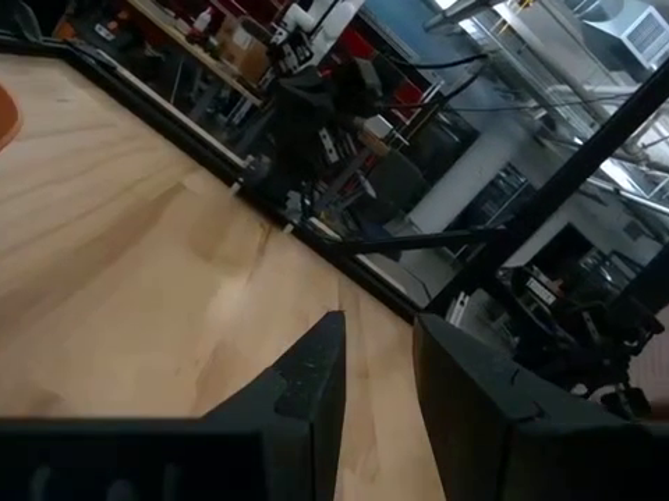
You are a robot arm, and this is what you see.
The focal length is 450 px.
For this image, determine the depth of pixel 597,71. Use meters. -> 4.232 metres
What's the depth to pixel 11,188 (meters)? -> 0.364 metres
What's the depth to pixel 523,131 (meters)? -> 4.905 metres
Is pixel 449,170 more than 2.2 metres from where the picture was taken? Yes or no? -> yes
Find out if pixel 145,240 is farther than 1.1 metres from the camera
Yes or no? -> no
Tell me: pixel 137,395 or pixel 205,149, which is nearer the camera? -> pixel 137,395
